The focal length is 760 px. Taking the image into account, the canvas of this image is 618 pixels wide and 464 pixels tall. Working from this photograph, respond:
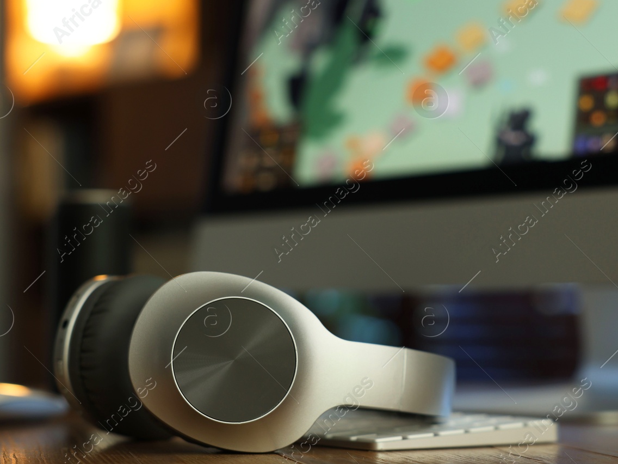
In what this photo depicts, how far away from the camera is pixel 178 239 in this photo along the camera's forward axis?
220 centimetres

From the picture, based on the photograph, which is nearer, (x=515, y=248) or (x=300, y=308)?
(x=300, y=308)

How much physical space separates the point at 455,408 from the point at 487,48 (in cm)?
32

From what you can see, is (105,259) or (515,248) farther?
(105,259)

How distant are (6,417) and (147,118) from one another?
1677mm

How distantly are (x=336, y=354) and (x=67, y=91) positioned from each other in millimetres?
2256

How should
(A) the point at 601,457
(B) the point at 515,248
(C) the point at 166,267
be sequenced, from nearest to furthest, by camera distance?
(A) the point at 601,457 → (B) the point at 515,248 → (C) the point at 166,267

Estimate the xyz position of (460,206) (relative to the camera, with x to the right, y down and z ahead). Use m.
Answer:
(0.13, -0.02, 0.66)

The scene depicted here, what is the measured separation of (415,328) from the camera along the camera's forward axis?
181 cm

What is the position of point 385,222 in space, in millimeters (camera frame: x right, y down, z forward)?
(73, -9, 716)

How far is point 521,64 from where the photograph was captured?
661 mm

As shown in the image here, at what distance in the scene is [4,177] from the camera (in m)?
2.74

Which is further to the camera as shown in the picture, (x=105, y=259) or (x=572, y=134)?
(x=105, y=259)

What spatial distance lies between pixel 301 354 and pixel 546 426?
0.53 feet

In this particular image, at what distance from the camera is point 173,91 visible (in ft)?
7.00

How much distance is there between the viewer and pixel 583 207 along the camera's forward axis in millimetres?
592

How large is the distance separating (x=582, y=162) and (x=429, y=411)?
0.85ft

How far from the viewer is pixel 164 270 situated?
2132 mm

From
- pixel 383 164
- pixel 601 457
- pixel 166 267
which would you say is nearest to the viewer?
pixel 601 457

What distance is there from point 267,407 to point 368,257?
1.10 feet

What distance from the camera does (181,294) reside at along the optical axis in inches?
16.4

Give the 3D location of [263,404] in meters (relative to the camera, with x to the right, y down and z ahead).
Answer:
(-0.02, 0.09, 0.41)

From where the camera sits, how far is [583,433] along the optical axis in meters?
0.50
